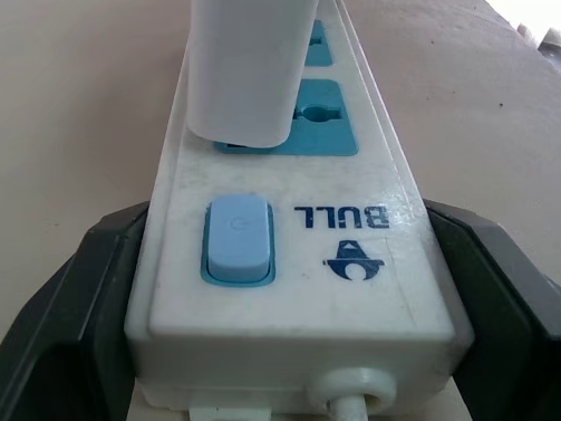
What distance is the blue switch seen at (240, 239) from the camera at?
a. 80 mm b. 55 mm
a. 80 mm
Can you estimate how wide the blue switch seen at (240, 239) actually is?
12 mm
